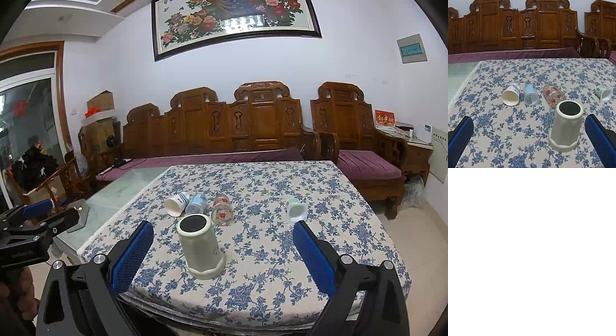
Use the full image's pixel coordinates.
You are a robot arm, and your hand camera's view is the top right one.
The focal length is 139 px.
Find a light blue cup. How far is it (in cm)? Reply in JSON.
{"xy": [531, 95], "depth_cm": 52.3}
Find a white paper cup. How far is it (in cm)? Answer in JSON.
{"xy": [511, 97], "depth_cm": 53.2}
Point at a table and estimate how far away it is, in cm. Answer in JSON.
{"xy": [575, 70], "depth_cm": 80.4}
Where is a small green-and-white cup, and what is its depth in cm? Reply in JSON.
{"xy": [604, 92], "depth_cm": 51.7}
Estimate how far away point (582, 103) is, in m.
0.534
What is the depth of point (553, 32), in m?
1.549
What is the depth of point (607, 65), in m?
0.867
